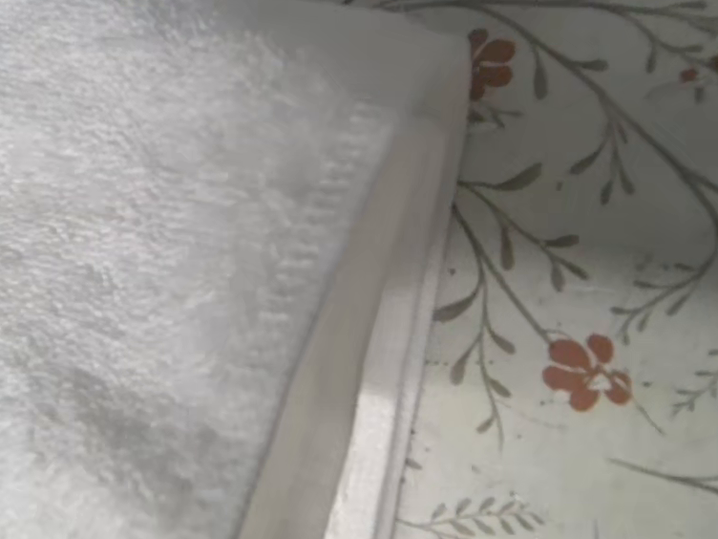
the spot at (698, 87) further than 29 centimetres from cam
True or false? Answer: false
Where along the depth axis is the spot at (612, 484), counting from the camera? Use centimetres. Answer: It's 18 centimetres away.
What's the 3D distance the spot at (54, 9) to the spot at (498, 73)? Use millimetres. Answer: approx 108 millimetres
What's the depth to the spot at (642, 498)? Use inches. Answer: That's 7 inches.
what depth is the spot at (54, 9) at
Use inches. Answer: The spot at (54, 9) sits about 5 inches away.
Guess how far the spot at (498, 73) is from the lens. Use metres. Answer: Maybe 0.17 metres.
